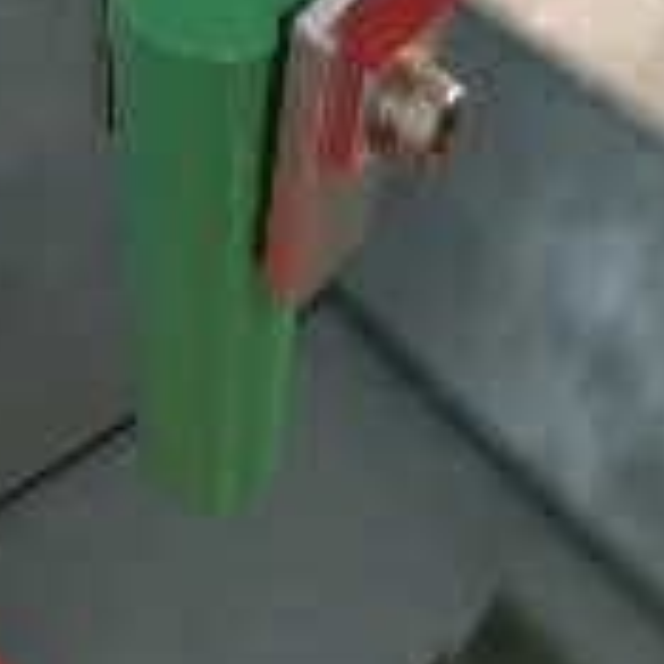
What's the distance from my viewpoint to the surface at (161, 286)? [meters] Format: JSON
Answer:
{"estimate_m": 0.144}
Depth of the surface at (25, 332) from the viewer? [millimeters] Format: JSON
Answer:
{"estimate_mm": 478}
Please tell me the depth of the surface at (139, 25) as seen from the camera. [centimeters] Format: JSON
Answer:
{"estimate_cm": 11.6}
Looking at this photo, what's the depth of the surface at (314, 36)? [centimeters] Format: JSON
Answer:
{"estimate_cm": 10.9}
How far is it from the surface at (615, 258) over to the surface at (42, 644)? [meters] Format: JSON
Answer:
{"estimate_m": 0.433}
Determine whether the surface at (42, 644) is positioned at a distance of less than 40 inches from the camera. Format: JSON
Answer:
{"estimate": true}
